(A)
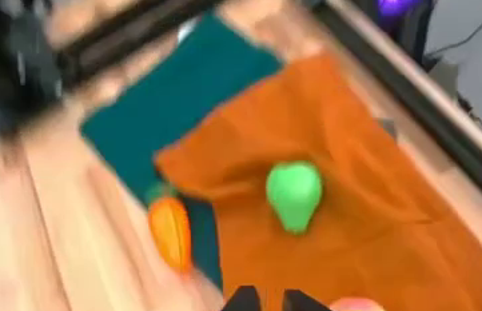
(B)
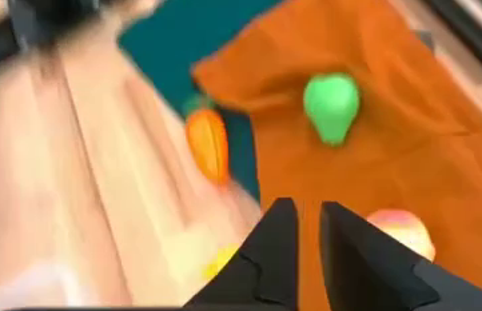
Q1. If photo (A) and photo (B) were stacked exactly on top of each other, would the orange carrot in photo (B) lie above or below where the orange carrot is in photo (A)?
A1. Above.

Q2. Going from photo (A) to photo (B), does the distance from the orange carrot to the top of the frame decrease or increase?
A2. Decrease.

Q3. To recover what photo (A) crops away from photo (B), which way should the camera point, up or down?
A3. Down.

